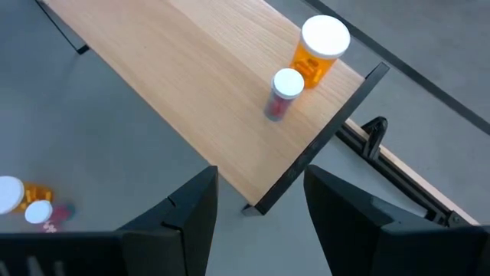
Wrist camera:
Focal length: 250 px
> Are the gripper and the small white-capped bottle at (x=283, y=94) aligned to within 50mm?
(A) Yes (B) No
A
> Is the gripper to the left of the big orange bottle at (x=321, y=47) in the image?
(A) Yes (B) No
A
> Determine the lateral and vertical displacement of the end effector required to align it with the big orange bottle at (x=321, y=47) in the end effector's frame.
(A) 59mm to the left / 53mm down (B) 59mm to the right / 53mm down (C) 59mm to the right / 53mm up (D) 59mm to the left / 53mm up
C
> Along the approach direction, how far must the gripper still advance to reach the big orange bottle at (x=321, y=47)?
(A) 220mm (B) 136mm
B
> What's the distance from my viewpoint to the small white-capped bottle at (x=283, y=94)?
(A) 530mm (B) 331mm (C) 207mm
C
